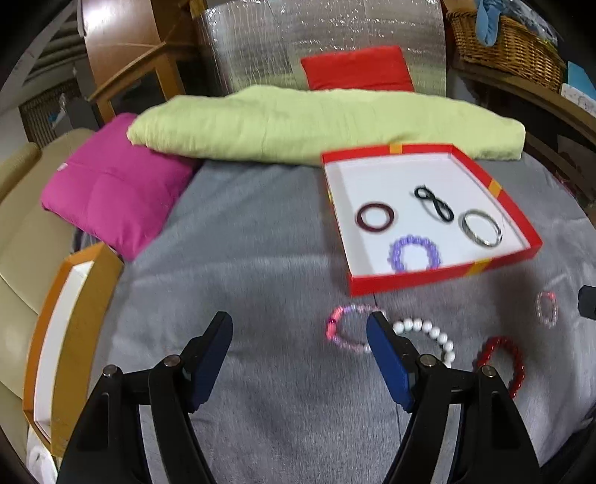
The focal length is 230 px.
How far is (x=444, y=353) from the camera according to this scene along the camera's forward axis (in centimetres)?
15.0

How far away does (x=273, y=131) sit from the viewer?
0.337 meters

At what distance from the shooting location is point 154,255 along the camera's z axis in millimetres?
304

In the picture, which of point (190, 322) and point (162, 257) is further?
point (162, 257)

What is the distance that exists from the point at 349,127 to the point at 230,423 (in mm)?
440

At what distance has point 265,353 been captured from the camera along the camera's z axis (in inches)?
7.27

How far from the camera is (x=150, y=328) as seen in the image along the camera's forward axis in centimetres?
22.2

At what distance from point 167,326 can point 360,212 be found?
265 mm

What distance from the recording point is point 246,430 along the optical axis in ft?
0.463

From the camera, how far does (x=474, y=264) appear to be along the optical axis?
0.172 metres

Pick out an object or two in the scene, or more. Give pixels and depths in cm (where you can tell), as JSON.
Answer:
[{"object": "purple bead bracelet", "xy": [414, 254]}, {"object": "small pink bracelet", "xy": [547, 309]}, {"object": "red cushion", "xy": [357, 69], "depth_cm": 61.4}, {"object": "dark red bangle", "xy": [375, 217]}, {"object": "wicker basket", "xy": [502, 37]}, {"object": "red box", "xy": [443, 275], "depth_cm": 18.5}]

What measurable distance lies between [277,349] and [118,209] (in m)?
0.358

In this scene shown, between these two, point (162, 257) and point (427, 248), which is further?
point (162, 257)

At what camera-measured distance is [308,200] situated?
0.320 m

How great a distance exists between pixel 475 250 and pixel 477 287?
0.160 feet

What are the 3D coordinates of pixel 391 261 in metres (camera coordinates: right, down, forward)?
(0.095, 0.006, 0.218)

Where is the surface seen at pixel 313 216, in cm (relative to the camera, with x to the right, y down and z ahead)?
(2.0, -5.1, 29.5)

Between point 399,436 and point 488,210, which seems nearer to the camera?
point 399,436
